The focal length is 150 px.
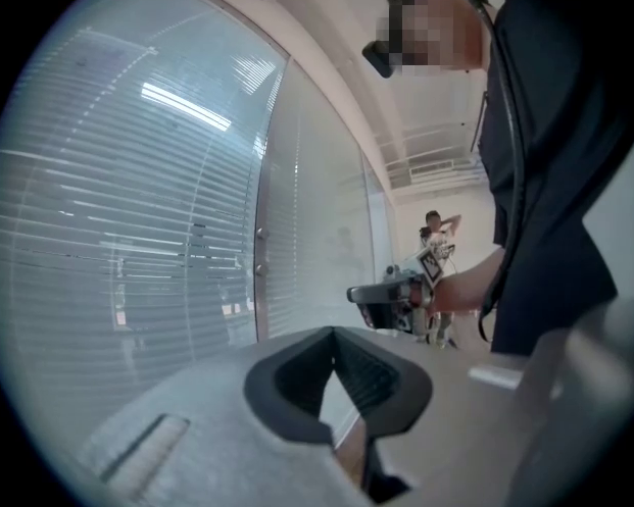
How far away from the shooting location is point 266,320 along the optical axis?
1.291 feet

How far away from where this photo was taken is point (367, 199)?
50.68 inches

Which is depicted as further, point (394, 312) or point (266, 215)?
point (266, 215)

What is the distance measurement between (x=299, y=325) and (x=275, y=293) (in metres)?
0.159

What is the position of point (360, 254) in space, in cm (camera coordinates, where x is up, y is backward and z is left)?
(-0.7, -101.0, -29.5)

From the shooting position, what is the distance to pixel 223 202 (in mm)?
338

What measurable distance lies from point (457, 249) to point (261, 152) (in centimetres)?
342.7

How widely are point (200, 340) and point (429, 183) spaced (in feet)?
11.655

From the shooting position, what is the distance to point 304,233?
570 millimetres

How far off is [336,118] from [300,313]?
137.7cm

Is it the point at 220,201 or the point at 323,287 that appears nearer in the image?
the point at 220,201

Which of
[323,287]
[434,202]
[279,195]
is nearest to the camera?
[279,195]

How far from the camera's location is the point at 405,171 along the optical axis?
2850 millimetres

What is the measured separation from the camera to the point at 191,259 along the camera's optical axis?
276mm

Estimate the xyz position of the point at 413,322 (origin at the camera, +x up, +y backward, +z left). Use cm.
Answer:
(-12.4, -23.3, -17.1)

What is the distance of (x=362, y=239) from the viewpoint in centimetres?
108.1

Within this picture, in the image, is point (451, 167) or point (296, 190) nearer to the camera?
point (296, 190)

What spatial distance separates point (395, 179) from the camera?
3016 millimetres

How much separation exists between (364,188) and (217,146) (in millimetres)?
1235

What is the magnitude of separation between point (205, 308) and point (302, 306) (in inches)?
12.10

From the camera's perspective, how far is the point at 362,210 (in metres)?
1.159

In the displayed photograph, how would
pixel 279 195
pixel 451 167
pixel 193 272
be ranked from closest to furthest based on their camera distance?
1. pixel 193 272
2. pixel 279 195
3. pixel 451 167

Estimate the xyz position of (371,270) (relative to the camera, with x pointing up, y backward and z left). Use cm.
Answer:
(-13.7, -116.0, -42.2)
